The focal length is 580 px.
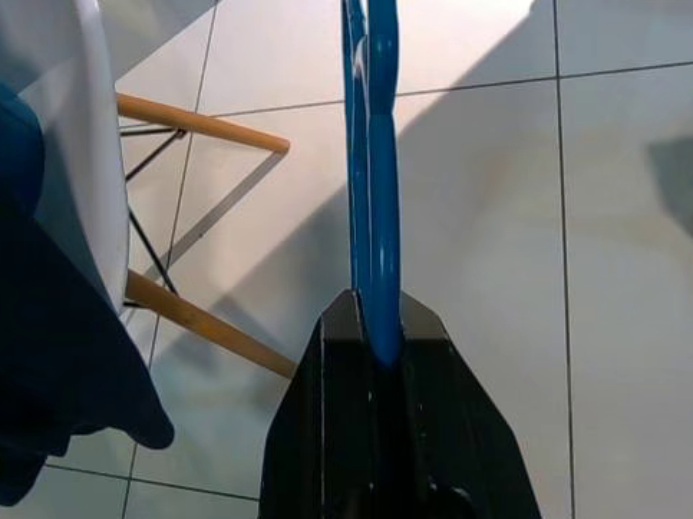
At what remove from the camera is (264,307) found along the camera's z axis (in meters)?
0.849

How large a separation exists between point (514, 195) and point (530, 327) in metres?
0.174

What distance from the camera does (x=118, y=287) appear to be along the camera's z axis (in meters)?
0.418

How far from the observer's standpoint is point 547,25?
0.824m

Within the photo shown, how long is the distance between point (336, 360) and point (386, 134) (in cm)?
3.2

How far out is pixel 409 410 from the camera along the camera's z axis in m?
0.073

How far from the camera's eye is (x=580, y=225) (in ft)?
2.389

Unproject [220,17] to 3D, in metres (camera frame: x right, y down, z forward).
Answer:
(-0.235, -0.447, 1.056)

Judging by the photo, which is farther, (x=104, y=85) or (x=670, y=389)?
(x=670, y=389)

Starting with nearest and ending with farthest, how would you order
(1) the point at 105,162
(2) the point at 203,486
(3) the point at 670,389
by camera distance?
(1) the point at 105,162, (3) the point at 670,389, (2) the point at 203,486

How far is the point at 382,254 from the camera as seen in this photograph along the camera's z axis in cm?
8.3

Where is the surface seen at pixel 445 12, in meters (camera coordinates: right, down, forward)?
(0.149, -0.377, 0.883)

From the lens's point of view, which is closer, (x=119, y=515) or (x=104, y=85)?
(x=104, y=85)

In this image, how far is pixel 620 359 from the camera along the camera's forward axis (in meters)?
0.669

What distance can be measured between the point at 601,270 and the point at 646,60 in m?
0.292

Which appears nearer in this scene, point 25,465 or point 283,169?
point 25,465

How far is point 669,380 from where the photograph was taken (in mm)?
646

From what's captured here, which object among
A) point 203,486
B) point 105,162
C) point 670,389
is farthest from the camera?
point 203,486

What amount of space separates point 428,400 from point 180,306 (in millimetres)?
754

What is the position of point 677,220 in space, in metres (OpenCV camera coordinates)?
(0.379, -0.046, 0.689)

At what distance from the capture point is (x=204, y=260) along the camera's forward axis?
35.92 inches

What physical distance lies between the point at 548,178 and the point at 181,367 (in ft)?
1.909
